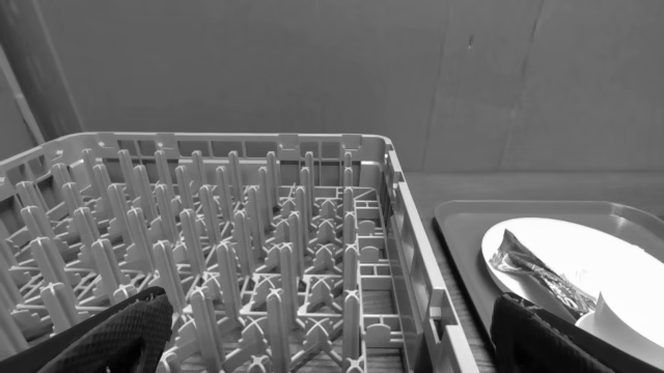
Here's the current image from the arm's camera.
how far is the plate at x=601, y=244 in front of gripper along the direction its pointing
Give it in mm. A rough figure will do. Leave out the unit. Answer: 256
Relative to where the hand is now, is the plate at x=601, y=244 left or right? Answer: right
